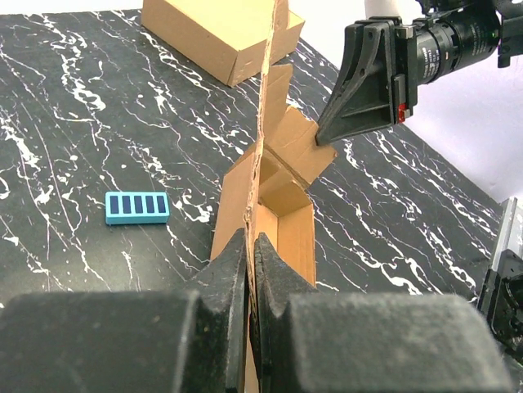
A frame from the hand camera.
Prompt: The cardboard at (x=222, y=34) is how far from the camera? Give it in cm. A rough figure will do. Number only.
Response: 48

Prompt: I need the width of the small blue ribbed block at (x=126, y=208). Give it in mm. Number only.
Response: 31

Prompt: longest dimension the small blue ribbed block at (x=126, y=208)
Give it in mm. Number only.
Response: 57

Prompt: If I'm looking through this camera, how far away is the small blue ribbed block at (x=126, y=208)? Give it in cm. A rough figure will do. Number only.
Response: 30

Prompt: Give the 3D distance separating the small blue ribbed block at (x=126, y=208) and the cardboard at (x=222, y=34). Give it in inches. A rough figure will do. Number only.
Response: 13

